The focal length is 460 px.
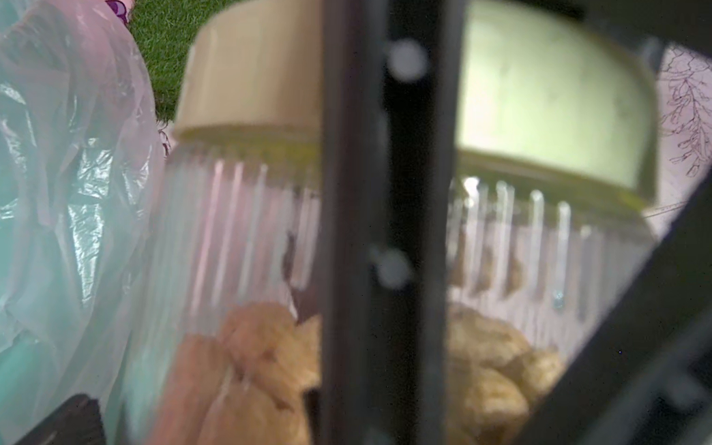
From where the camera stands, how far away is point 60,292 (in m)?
0.16

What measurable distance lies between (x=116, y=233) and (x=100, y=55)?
67 millimetres

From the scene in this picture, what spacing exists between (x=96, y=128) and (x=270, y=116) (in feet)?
0.49

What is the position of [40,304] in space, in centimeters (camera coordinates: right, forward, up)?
(-11.3, 16.2, -2.7)

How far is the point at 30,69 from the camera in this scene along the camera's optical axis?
13.8 centimetres

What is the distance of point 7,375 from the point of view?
0.552 feet

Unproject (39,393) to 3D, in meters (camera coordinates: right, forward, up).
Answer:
(-0.121, 0.176, -0.060)

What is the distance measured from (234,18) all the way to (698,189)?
2.31 inches

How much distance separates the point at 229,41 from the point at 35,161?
124 mm

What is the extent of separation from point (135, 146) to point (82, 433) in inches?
5.22

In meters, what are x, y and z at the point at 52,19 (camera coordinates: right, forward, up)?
(-0.109, 0.151, 0.068)

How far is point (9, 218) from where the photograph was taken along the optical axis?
0.14 metres

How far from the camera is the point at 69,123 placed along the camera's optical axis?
155 mm

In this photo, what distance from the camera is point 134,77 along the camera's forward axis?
0.19 meters

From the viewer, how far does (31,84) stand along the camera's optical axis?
0.14 meters

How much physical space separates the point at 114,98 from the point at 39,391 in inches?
4.30

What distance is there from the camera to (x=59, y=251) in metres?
0.16

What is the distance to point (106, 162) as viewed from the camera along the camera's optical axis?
0.18 m
